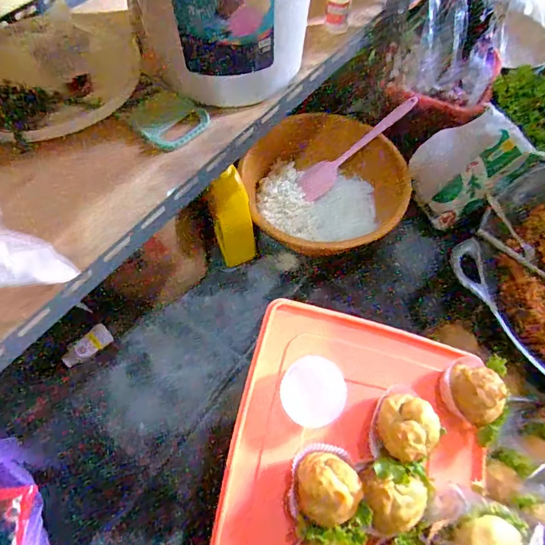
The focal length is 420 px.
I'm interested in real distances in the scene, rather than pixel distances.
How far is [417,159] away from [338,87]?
184 millimetres

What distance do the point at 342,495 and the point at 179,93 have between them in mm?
496

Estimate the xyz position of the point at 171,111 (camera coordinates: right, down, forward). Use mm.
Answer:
(-126, -203, 525)

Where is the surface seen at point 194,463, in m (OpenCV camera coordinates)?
(-0.114, 0.278, 0.610)

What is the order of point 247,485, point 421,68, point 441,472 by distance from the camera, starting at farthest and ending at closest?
point 421,68, point 441,472, point 247,485

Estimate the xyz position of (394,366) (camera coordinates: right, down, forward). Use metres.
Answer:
(0.144, 0.112, 0.496)

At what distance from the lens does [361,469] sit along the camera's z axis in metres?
0.46

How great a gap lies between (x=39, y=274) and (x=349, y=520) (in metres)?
0.37

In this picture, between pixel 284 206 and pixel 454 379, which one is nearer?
pixel 454 379

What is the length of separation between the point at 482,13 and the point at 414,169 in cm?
27.6

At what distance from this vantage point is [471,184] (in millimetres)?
682

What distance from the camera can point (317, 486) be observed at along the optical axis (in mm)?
403

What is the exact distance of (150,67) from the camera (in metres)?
0.54

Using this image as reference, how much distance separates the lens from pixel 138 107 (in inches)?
20.78

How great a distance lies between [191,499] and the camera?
1.930ft

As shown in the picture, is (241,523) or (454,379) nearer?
(241,523)

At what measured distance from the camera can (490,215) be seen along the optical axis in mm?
668

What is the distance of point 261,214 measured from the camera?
72.7cm

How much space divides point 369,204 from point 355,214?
0.03 meters

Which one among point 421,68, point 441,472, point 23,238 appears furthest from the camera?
point 421,68

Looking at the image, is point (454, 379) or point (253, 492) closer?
point (253, 492)

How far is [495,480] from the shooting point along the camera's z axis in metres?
0.53

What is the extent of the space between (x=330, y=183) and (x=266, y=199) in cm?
13.3
